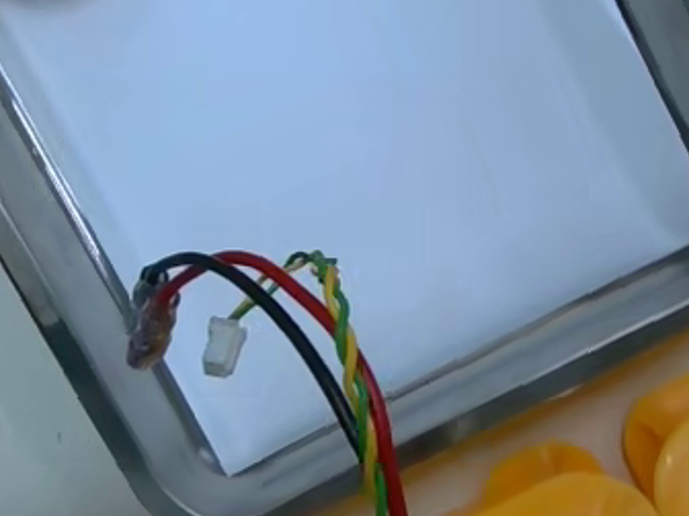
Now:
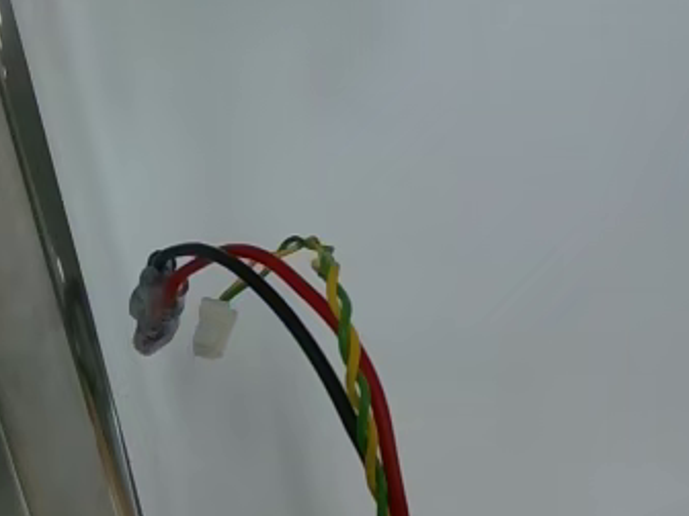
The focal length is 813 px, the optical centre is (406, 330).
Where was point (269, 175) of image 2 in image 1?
[169, 111]
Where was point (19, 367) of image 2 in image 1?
[56, 262]
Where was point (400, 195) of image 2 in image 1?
[248, 95]
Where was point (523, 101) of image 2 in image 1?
[296, 14]
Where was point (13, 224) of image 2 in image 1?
[32, 183]
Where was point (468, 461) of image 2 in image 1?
[353, 250]
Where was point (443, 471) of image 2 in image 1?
[340, 262]
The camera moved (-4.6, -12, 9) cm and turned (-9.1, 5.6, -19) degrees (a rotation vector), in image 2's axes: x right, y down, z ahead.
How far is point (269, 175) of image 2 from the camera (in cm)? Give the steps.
Match in image 1: (169, 111)
Lens distortion: small
With the camera's turn undone = (169, 111) rotated by (9.1, -5.6, 19) degrees = (179, -130)
Shift in y = -130 - 175 = -305 px
Pixels from centre = -130 - 330 = -460 px
Depth = (focal length * move down - pixels from centre * move ahead) / shift = (813 * (-12) - (-460) * 9) / (-305) = (-9756 - (-4140)) / (-305) = -5616 / (-305) = 18.4 cm
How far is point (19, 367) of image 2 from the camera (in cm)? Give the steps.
Match in image 1: (56, 262)
Lens distortion: small
With the camera's turn undone = (56, 262) rotated by (9.1, -5.6, 19) degrees = (11, -11)
Shift in y = -11 - 367 = -378 px
Pixels from centre = -11 - 330 = -341 px
Depth = (focal length * move down - pixels from centre * move ahead) / shift = (813 * (-12) - (-341) * 9) / (-378) = (-9756 - (-3069)) / (-378) = -6687 / (-378) = 17.7 cm
